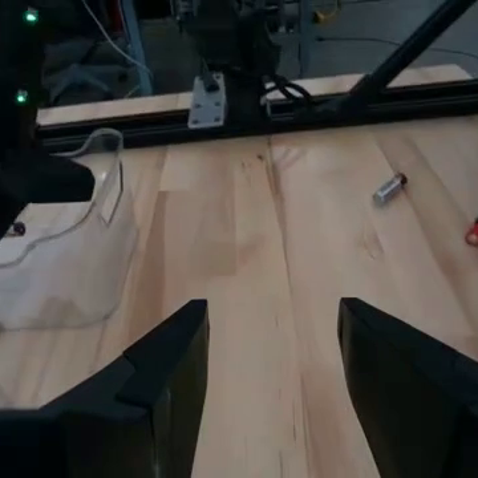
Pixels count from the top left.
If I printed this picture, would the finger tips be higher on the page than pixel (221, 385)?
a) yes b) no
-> a
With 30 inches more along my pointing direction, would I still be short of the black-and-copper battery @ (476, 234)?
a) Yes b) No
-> b
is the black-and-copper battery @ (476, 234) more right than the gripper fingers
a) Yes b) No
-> a
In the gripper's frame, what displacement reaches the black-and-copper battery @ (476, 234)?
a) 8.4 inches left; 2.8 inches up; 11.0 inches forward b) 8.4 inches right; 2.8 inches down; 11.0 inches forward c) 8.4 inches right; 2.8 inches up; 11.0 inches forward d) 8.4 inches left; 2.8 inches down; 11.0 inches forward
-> b
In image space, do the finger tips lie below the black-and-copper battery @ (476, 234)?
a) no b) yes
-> b
